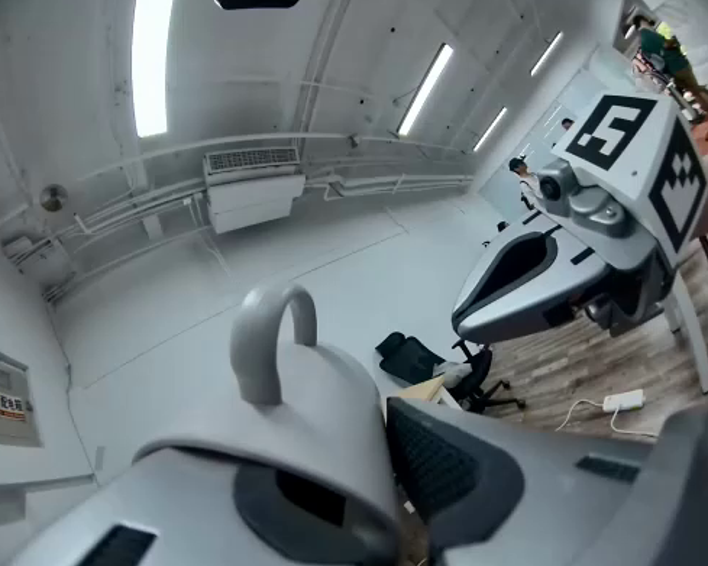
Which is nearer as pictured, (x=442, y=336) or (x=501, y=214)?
(x=442, y=336)

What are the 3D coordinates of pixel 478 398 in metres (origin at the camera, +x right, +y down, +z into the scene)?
(1.006, 0.940, 1.483)

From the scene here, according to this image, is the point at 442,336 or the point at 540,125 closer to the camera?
the point at 442,336

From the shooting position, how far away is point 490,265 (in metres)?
0.150

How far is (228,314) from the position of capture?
71.62 inches

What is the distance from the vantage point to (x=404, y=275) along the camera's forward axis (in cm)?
290.2

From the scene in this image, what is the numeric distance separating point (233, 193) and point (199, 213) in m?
0.504

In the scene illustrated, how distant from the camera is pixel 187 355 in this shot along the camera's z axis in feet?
4.942

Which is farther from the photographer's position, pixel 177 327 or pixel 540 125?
pixel 540 125

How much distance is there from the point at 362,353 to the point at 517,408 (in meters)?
1.444

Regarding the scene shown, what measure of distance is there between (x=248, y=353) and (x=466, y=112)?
5.629 meters

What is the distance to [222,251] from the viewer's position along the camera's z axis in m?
2.137

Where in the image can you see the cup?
(313,401)

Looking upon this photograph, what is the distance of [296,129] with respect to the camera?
7.427 feet

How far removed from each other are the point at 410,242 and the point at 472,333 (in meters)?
3.402

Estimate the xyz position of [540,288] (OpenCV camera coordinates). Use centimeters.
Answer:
(11.3, 0.2, 10.7)

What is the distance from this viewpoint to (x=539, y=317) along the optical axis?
0.109m

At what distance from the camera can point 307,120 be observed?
220.2 cm
